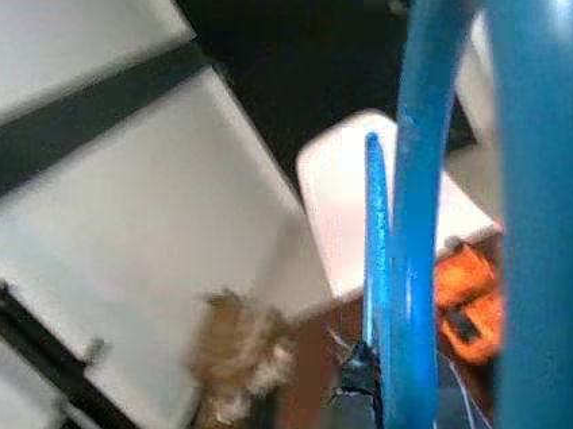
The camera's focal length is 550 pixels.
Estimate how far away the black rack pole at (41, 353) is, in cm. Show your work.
Physical size ~ 8.2 cm
Edges: (31, 365), (56, 338)
Size in the image = sqrt((56 - 31)**2 + (365 - 338)**2) = 37 px
Depth = focal length * physical size / size in the image = 550 * 8.2 / 37 = 121.9 cm
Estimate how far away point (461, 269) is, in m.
0.52
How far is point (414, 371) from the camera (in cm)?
7.0
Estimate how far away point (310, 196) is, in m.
1.21
